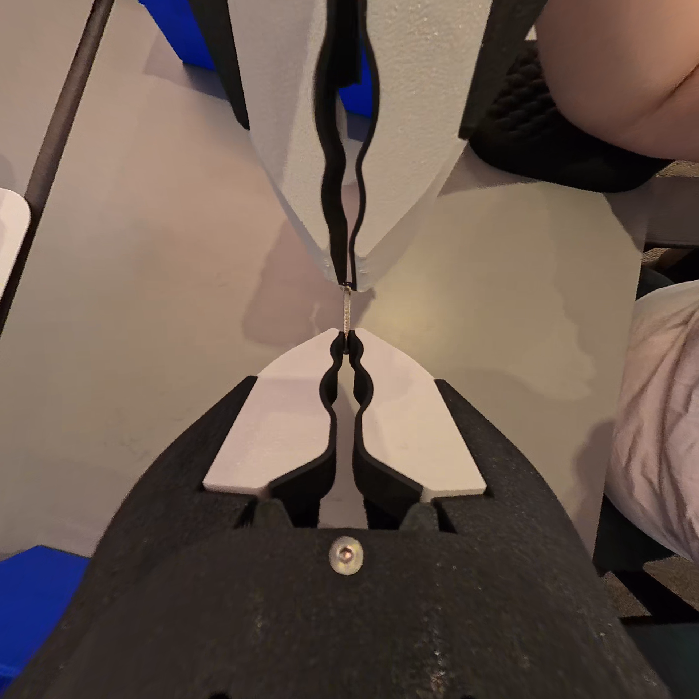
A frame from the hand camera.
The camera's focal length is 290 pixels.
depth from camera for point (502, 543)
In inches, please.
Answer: around 2.2 inches
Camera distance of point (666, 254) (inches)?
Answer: around 24.2 inches
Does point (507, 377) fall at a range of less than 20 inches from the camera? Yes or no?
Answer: yes
